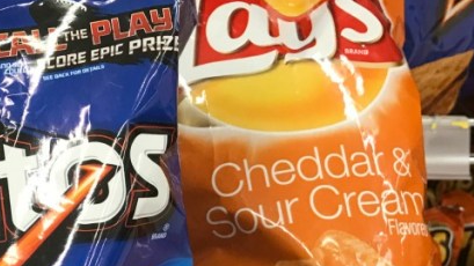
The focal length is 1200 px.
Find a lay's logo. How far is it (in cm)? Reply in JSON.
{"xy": [285, 35], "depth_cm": 69.3}
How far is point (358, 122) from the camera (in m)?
0.695
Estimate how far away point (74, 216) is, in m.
0.589
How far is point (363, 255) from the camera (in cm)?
69.0
